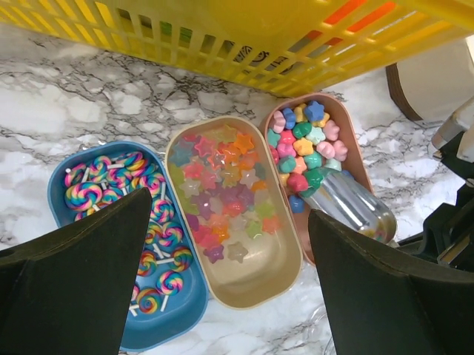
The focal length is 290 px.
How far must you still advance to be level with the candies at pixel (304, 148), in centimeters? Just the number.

15.7

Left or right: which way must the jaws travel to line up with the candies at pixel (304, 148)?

right

